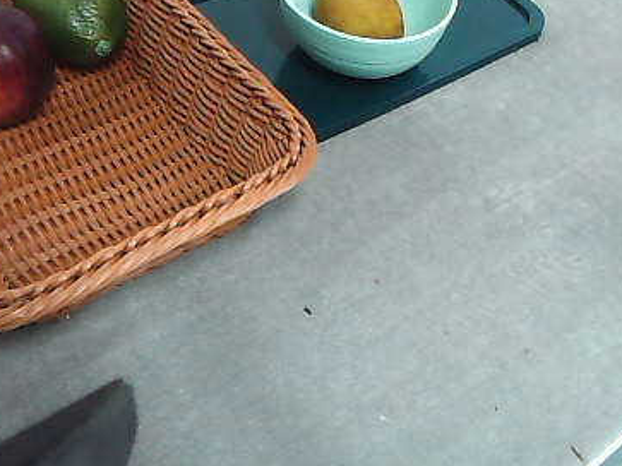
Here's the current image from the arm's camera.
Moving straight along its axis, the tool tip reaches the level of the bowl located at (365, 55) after 16 inches.
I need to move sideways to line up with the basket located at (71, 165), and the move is 8 inches to the left.
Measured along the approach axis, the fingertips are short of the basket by 12 inches.
